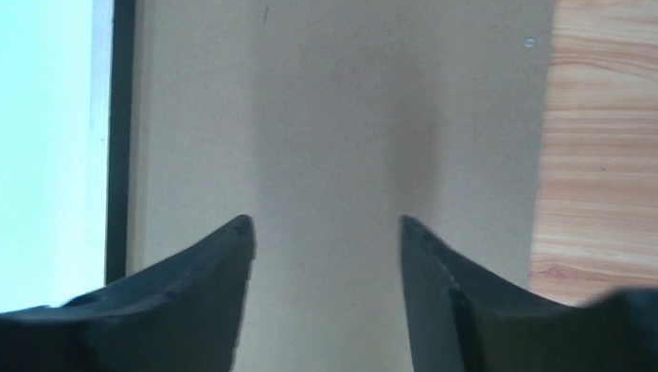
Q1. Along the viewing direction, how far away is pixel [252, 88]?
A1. 10.4 inches

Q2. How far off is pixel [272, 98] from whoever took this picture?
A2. 10.3 inches

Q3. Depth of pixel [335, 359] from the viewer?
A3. 10.9 inches

